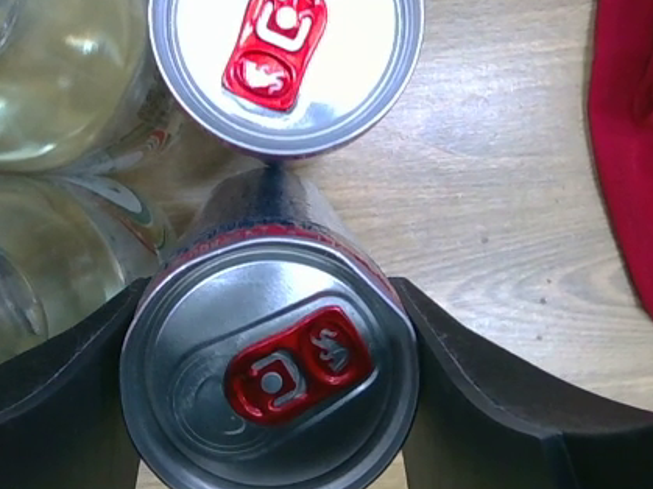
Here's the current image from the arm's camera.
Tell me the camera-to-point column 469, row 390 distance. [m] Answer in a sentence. In camera coordinates, point column 469, row 390 has a depth of 0.084 m.
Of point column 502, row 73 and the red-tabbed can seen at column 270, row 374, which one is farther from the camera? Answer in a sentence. Depth comparison of the red-tabbed can seen at column 270, row 374 and point column 502, row 73: the farther is point column 502, row 73.
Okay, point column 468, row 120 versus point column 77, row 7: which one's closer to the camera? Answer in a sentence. Of point column 468, row 120 and point column 77, row 7, the one in front from the camera's view is point column 77, row 7.
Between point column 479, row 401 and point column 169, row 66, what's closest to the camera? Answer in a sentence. In the depth comparison of point column 479, row 401 and point column 169, row 66, the closer one is point column 479, row 401.
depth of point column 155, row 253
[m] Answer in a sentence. Point column 155, row 253 is at a depth of 0.189 m.
